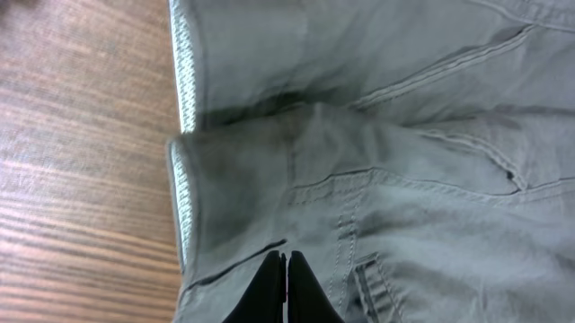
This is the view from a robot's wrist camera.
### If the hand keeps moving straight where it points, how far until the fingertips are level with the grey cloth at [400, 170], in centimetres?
7.8 cm

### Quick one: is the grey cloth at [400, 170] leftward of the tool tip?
nope

